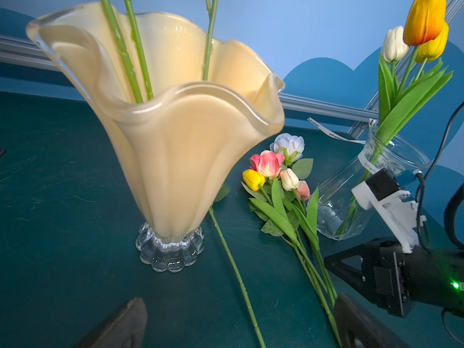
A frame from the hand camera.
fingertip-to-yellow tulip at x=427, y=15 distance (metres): 0.285
